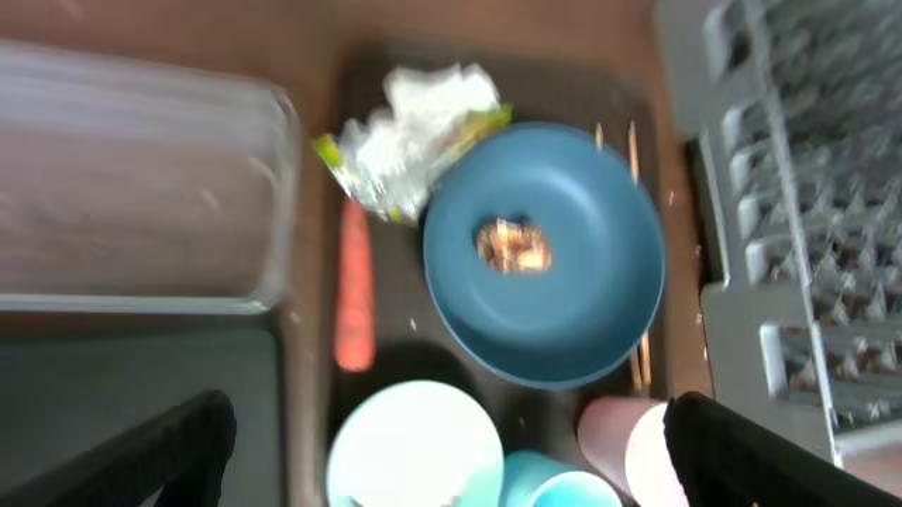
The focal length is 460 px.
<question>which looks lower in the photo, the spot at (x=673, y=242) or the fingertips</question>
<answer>The fingertips are lower in the photo.</answer>
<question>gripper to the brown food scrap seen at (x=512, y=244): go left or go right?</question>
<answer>right</answer>
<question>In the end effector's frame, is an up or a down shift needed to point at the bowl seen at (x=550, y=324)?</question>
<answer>To aim directly at the bowl seen at (x=550, y=324), the end effector must shift, in its own frame, down.</answer>
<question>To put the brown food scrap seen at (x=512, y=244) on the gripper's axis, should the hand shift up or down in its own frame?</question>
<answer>It's down in the gripper's frame.</answer>
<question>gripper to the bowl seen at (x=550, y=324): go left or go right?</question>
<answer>right</answer>
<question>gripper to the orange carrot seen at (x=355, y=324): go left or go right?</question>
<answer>left</answer>
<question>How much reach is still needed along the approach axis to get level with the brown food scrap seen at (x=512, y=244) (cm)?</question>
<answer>26.7 cm along the approach axis.</answer>
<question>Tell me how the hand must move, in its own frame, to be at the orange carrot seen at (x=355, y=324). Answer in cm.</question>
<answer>It's 7.1 cm left, 11.9 cm down and 20.4 cm forward.</answer>
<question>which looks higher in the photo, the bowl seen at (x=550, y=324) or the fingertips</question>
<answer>The bowl seen at (x=550, y=324) is higher in the photo.</answer>
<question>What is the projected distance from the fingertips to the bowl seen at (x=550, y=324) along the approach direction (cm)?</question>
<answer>Around 25.7 cm forward.</answer>
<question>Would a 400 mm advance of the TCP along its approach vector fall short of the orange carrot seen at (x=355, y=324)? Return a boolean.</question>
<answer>false</answer>
